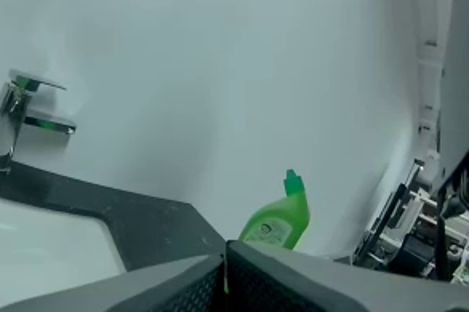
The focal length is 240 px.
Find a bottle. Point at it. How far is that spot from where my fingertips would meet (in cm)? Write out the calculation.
Where the fingertips would meet: pixel (241, 237), depth ≈ 11.0 cm
Bottle: pixel (279, 223), depth ≈ 34.9 cm
Ahead = object depth - fingertip depth = 34.9 - 11.0 = 23.9 cm
Right of the fingertips ≈ 7.4 cm
Down from the fingertips ≈ 9.4 cm
Straight-line distance = √(ahead² + right² + down²) = √(23.9² + 7.4² + 9.4²) = 26.7 cm
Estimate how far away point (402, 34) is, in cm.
154.8
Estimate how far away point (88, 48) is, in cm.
41.5
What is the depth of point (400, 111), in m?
2.13
